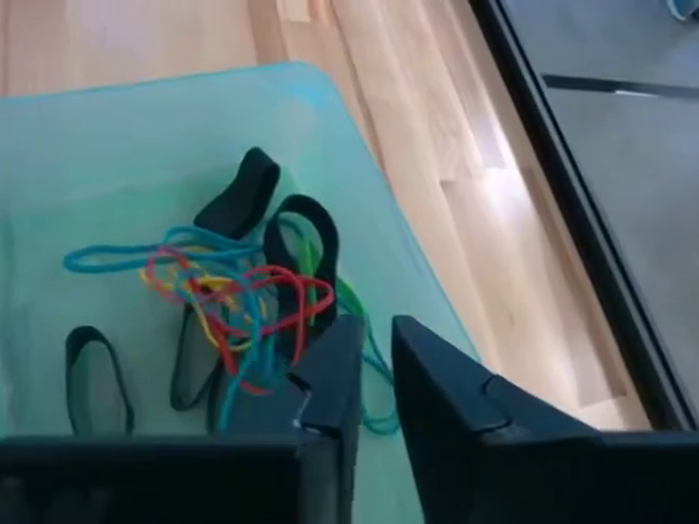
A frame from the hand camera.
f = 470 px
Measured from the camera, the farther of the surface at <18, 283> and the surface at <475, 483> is the surface at <18, 283>.
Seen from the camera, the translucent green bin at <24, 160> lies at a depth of 0.201 meters.
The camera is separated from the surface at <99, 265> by 0.226 meters.
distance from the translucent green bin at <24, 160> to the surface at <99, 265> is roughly 0.056 meters
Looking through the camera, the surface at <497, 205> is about 0.334 meters away.
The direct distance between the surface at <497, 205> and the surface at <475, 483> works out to 0.293 meters.
